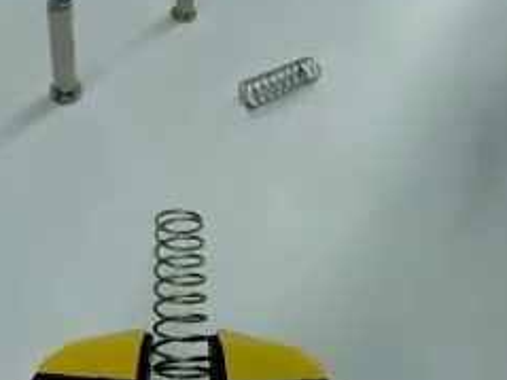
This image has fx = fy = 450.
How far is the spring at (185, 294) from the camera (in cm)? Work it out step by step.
Actual span ≈ 2.0 cm
Endpoints: (153, 294), (206, 294)
Apparent span = 206 - 153 = 53 px
Distance = focal length * actual span / apparent span = 450 * 2.0 / 53 = 17.0 cm
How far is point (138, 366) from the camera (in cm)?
8.6
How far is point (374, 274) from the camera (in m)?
0.175
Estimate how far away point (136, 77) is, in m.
0.242
